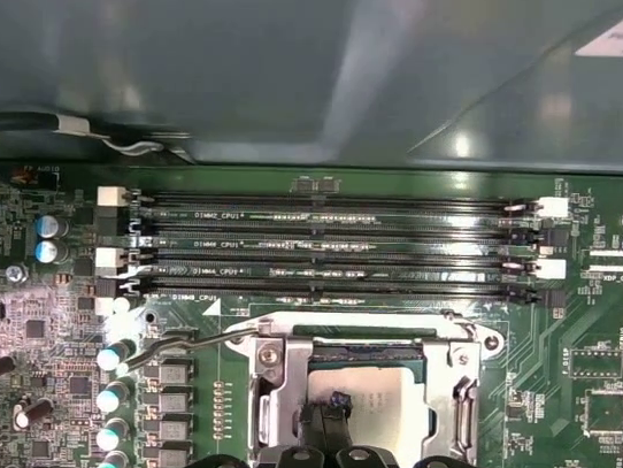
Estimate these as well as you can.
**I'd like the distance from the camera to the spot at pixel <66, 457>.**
16.6 centimeters.

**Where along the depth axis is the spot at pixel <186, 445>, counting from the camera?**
16.3 centimeters.

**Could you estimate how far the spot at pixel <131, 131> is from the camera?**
13.8 centimeters.

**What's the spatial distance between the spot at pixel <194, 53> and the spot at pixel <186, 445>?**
14.1 centimeters.

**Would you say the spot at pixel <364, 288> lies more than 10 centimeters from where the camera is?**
Yes.

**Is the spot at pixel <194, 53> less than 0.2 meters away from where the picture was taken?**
Yes.

